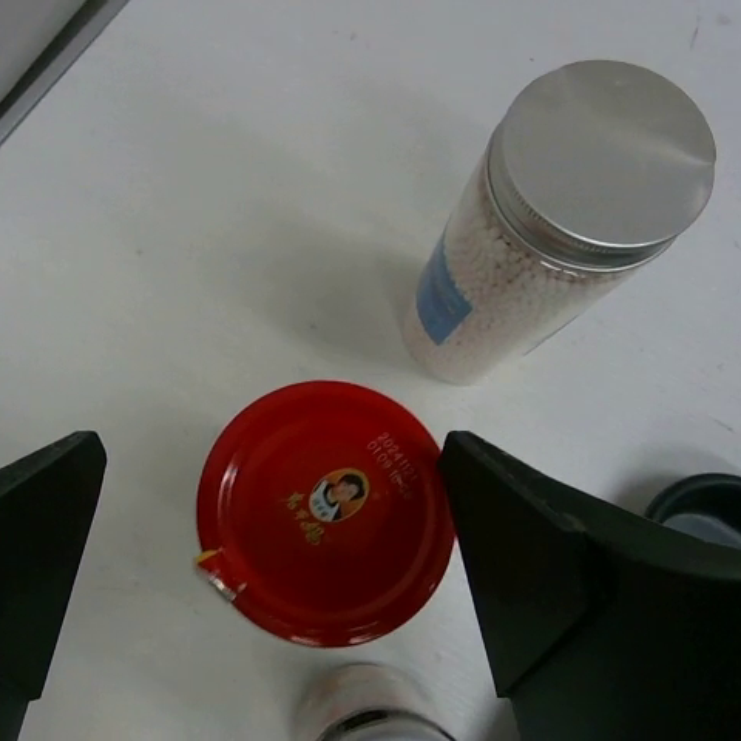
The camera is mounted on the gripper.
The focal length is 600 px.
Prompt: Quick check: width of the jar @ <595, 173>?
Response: 5.2 cm.

